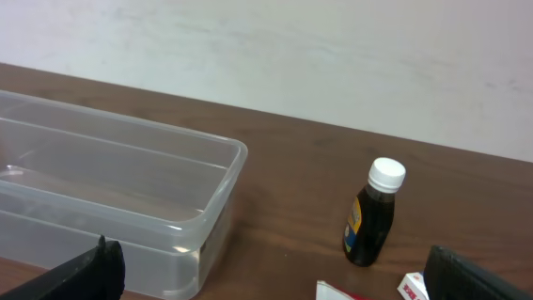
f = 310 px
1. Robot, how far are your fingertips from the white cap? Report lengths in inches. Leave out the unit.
8.0
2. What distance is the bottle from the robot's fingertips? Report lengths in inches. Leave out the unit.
8.5
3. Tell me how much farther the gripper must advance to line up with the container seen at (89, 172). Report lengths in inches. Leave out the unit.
9.4
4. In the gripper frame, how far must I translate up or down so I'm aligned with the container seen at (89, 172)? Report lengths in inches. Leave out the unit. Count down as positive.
3.6
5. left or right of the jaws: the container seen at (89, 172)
left
